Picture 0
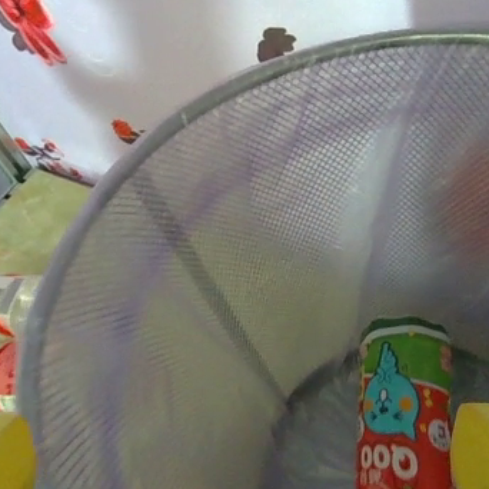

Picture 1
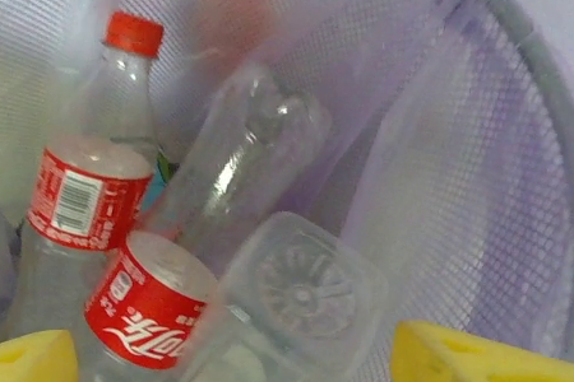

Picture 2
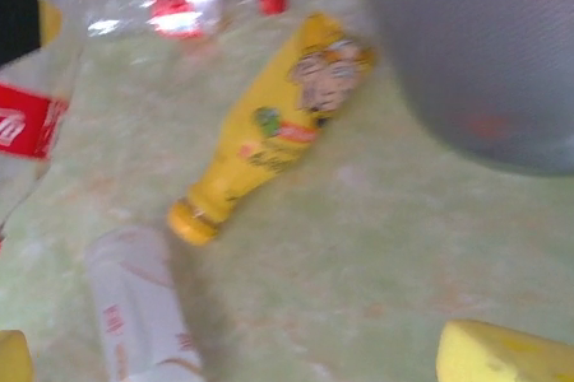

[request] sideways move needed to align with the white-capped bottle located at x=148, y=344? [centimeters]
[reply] Left by 5.6 centimeters.
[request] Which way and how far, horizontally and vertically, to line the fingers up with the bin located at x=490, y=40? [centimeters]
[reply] Right by 11.3 centimeters and up by 2.8 centimeters.
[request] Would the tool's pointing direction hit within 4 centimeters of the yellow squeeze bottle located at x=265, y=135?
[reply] No.
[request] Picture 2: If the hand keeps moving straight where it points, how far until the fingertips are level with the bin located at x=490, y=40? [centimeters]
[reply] 14.5 centimeters.
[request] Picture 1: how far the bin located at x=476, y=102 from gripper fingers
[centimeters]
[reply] 13.3 centimeters.
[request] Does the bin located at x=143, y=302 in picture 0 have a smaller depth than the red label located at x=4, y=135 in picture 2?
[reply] Yes.
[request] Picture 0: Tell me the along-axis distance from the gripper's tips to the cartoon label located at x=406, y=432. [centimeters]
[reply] 18.4 centimeters.
